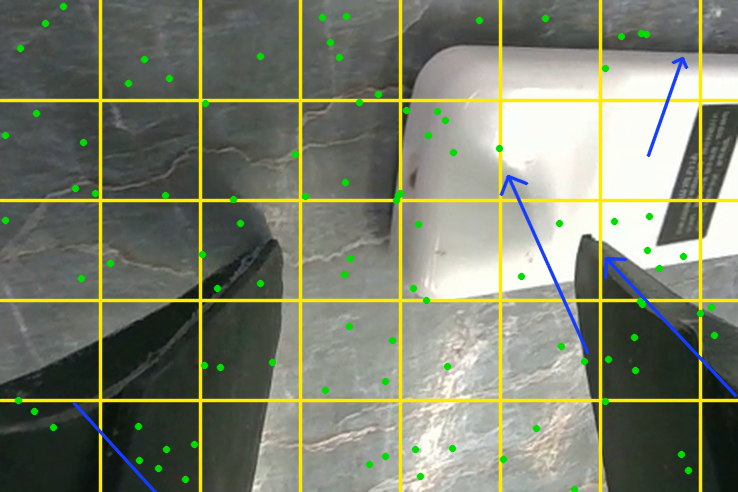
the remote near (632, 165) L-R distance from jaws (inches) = 2 to the right
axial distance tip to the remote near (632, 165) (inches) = 1
